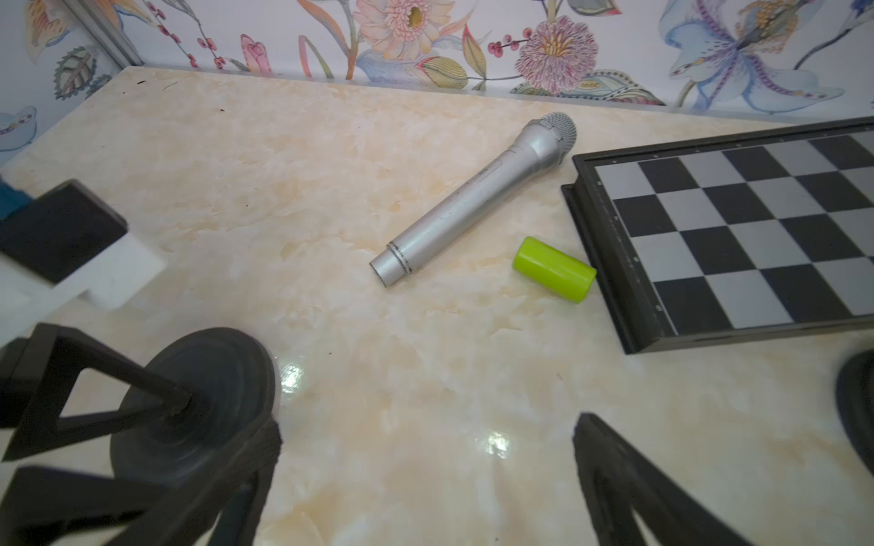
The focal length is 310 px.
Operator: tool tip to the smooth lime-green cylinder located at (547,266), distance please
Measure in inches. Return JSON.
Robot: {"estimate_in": 7.5}
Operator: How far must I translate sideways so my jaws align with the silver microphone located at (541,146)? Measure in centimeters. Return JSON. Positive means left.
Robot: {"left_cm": -10.8}
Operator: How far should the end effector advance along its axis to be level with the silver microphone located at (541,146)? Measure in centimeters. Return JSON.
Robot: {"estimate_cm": 24.9}
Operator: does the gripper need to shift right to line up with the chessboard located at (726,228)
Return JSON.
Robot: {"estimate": true}
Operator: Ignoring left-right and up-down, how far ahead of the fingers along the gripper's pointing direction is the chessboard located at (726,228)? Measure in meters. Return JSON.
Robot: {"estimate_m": 0.168}
